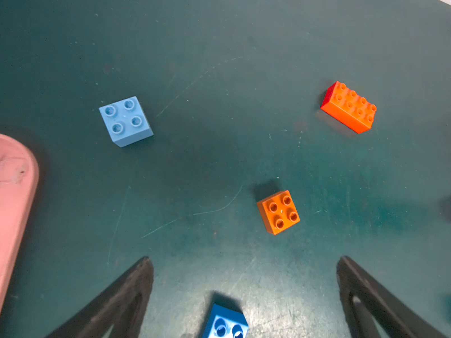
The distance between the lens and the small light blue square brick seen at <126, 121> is 6.7in.
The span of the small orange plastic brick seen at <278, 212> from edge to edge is 1.4in.
